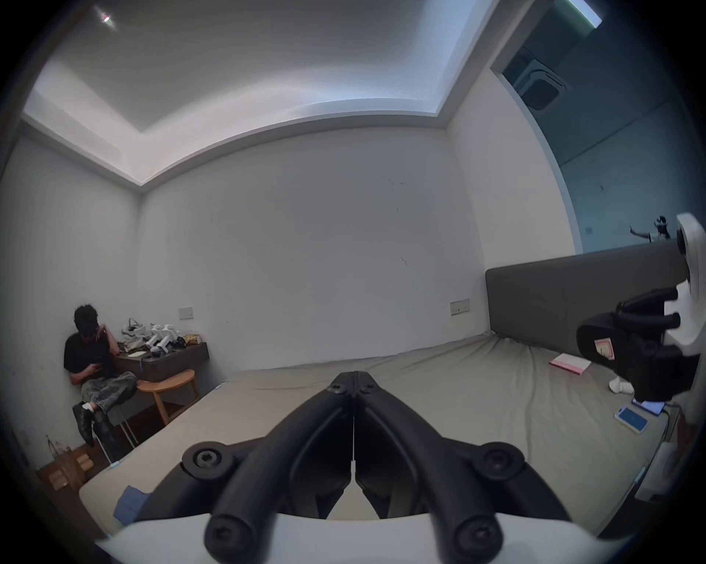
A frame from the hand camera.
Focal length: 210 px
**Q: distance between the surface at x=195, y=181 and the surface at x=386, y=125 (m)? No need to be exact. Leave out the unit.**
1.8

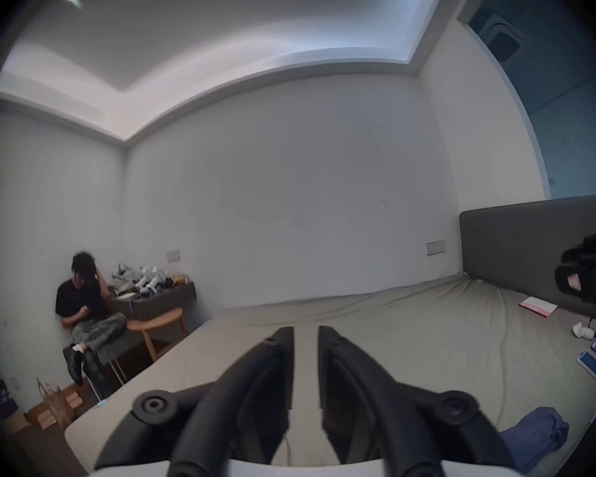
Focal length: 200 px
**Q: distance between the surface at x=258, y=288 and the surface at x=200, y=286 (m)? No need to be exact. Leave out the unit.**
0.5

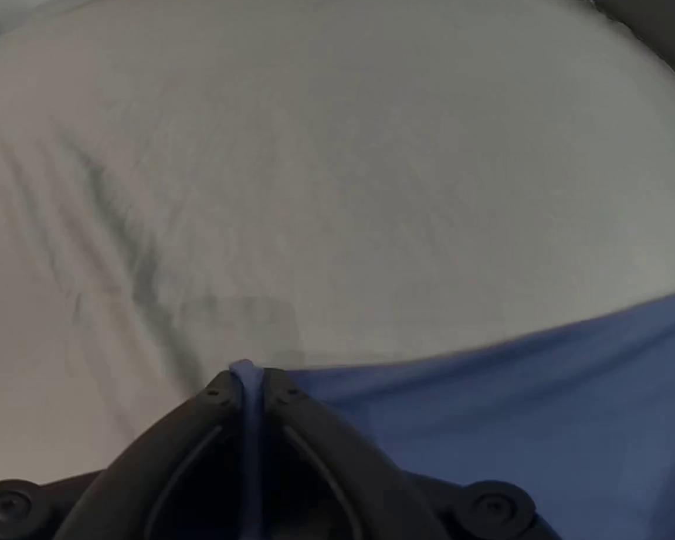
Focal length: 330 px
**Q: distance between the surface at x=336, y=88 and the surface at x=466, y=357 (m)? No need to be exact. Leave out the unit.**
0.2

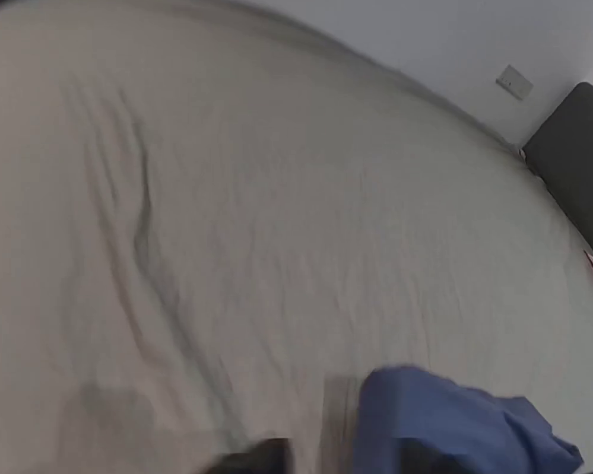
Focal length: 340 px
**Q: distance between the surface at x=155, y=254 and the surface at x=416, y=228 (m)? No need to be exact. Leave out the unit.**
0.3

